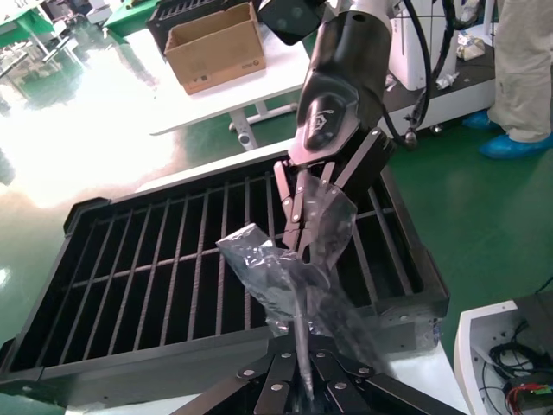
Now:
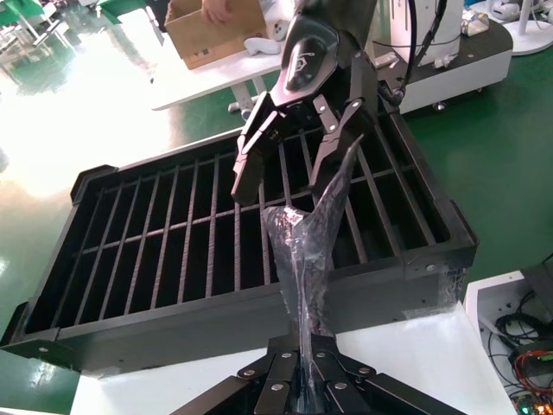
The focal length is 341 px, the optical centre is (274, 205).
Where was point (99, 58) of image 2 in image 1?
[106, 74]
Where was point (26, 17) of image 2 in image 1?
[36, 34]
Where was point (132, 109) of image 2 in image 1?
[136, 125]
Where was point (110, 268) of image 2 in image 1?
[98, 302]
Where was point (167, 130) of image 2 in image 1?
[169, 147]
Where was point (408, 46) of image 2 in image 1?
[405, 71]
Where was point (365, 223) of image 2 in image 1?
[347, 264]
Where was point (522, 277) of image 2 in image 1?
[515, 307]
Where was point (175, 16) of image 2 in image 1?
[175, 44]
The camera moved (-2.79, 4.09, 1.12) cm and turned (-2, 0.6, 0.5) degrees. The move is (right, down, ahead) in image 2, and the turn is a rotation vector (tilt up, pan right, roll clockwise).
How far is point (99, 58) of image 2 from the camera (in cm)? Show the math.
Match in image 1: (106, 74)
Lens distortion: small
Without the rotation = (106, 74) rotated by (2, -0.6, -0.5) degrees = (98, 61)
Parallax in y = 61 − 58 = 3 px, too small to triangulate
Depth ≈ 415.2 cm
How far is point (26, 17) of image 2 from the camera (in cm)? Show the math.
Match in image 1: (36, 34)
Lens distortion: small
Without the rotation = (36, 34) rotated by (2, -0.6, -0.5) degrees = (25, 20)
Parallax in y = 20 − 17 = 3 px, too small to triangulate
Depth ≈ 539.3 cm
